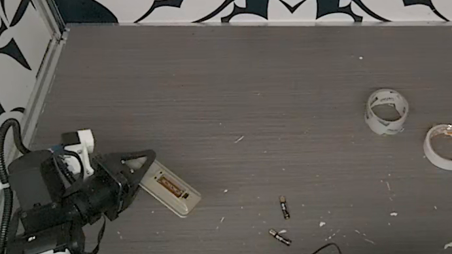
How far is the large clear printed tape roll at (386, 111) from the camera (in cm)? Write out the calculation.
Physical size ≈ 10.3 cm
Opposite edges: (370, 94), (403, 128)
Apparent size = √((403 − 370)² + (128 − 94)²) = 47 px
Focal length ≈ 500 px
Distance from the camera = focal length × physical size ÷ apparent size = 500 × 10.3 ÷ 47 = 109.6 cm
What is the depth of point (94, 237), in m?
0.714
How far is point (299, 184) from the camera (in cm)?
96.6
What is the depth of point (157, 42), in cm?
123.0
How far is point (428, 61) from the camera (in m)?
1.207
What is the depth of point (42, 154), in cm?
66.5
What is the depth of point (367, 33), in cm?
125.1
